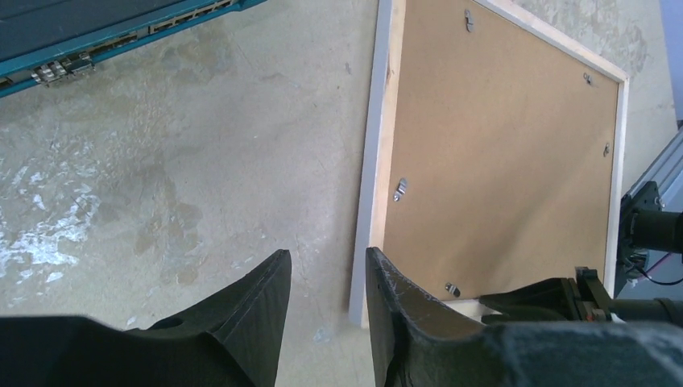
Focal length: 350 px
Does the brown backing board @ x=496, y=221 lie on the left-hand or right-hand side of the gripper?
right
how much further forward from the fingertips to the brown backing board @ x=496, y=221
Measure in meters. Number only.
0.163
